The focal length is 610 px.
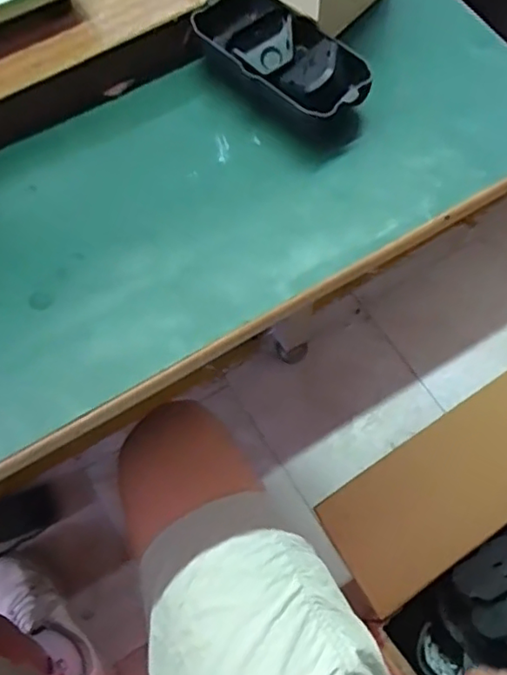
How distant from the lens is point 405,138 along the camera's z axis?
37.2 cm

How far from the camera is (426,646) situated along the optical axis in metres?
0.79

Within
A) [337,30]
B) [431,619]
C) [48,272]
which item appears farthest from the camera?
[431,619]

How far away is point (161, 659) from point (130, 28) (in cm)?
41.7

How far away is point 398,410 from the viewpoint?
1.07m

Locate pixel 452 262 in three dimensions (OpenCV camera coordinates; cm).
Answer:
(36.6, -13.2, 110.6)

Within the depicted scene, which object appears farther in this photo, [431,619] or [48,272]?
[431,619]

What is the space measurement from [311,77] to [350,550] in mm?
561

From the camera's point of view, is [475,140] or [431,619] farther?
[431,619]

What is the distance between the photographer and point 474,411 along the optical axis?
75.5 cm

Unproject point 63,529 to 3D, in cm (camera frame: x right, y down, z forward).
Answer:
(-31.0, 32.0, 98.8)

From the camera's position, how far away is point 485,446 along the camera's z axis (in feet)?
2.48

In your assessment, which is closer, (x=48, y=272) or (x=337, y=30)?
(x=48, y=272)

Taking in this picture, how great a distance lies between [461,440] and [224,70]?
1.795 ft

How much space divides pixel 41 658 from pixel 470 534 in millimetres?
565

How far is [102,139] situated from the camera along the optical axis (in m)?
0.38

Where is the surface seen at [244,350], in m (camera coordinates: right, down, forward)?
(-0.013, 0.028, 1.101)

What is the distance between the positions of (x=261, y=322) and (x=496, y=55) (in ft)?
0.76

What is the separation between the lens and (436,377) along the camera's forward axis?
1.09 m

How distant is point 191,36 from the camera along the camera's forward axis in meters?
0.40

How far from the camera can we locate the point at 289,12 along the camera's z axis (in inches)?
15.18

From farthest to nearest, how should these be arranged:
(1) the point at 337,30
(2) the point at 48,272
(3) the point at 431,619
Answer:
1. (3) the point at 431,619
2. (1) the point at 337,30
3. (2) the point at 48,272

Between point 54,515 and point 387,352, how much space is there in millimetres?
657
